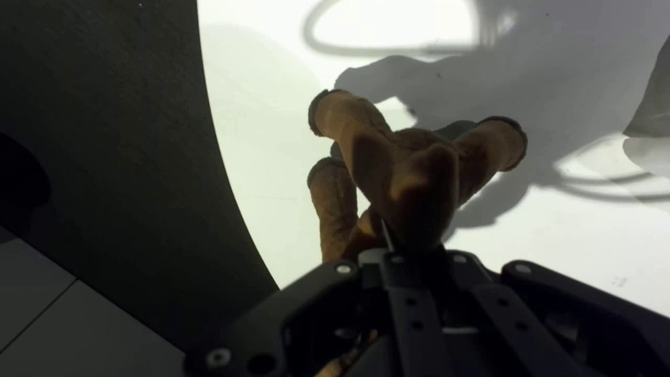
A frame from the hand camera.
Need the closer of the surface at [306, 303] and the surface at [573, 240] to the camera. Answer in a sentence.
Between the surface at [573, 240] and the surface at [306, 303], the nearer to the camera turns out to be the surface at [306, 303].
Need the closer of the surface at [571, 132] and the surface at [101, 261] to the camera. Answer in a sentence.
Between the surface at [101, 261] and the surface at [571, 132], the nearer to the camera turns out to be the surface at [571, 132].
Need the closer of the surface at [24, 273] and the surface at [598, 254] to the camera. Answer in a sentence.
Between the surface at [598, 254] and the surface at [24, 273], the nearer to the camera turns out to be the surface at [598, 254].
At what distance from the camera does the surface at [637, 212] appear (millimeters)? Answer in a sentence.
From the viewpoint of this photo, the surface at [637, 212] is 270 mm away.
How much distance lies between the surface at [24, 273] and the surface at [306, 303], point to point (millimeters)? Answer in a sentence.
In the real scene, the surface at [24, 273] and the surface at [306, 303] are separated by 2039 mm, point to point.
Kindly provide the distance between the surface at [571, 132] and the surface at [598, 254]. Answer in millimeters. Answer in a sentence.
As the crow flies, the surface at [571, 132] to the surface at [598, 254] is 109 mm.
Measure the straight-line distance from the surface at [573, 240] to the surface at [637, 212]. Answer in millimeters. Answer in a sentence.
Going straight from the surface at [573, 240] to the surface at [637, 212] covers 44 mm.
